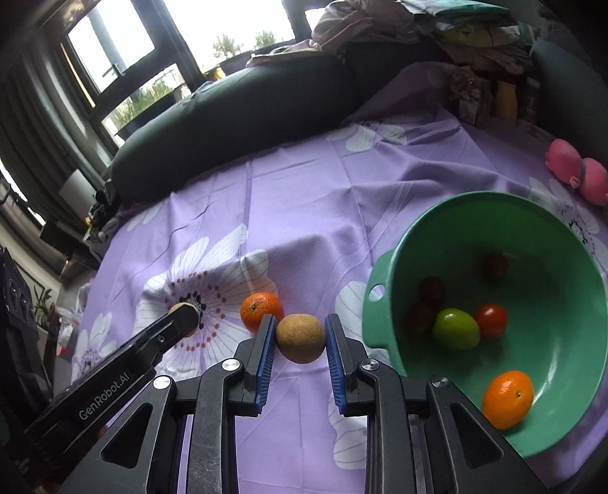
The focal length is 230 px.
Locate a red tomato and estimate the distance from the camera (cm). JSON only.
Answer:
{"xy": [491, 320], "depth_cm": 14.0}

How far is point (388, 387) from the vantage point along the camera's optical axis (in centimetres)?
6.4

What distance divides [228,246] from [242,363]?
0.24 metres

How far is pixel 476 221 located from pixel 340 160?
260mm

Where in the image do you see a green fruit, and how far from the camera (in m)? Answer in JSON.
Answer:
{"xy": [456, 329], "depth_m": 0.146}

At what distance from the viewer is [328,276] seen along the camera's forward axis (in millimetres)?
220

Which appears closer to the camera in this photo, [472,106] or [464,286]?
[464,286]

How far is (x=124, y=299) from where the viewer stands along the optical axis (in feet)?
1.12

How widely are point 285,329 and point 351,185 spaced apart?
244 millimetres

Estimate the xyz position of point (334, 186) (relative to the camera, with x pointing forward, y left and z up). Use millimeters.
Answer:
(325, -46, 108)

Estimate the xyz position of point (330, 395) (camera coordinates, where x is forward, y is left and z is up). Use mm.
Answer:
(173, -23, -113)

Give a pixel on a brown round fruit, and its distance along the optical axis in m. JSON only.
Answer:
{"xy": [300, 338], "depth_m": 0.106}

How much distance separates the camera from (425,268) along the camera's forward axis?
0.19 metres

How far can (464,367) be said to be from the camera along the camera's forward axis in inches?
5.81

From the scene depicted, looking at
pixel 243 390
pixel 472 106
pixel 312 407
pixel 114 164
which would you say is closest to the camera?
pixel 243 390

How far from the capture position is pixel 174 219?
1.336 feet

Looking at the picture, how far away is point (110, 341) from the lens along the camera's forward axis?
0.29m

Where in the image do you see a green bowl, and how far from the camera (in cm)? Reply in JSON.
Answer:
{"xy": [384, 334], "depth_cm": 12.1}

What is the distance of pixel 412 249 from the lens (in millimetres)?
163

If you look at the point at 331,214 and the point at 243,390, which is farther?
the point at 331,214

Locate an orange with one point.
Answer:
(261, 311)

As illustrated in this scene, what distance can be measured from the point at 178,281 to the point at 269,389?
183 mm
